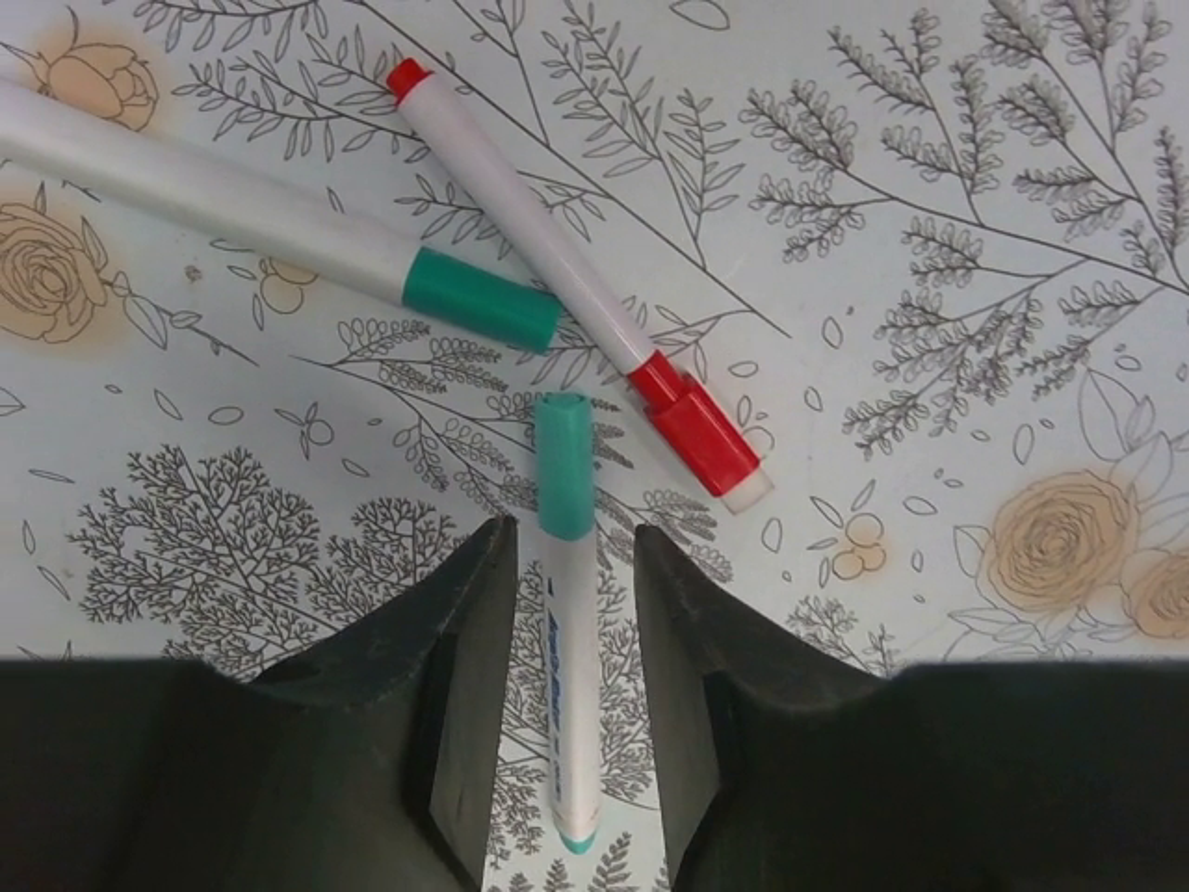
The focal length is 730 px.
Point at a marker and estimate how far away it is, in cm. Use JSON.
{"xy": [205, 194], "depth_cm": 13.6}
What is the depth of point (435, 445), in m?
0.162
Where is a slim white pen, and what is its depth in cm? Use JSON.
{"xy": [563, 413], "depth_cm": 15.3}
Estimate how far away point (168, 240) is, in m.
0.144
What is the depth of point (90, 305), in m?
0.147
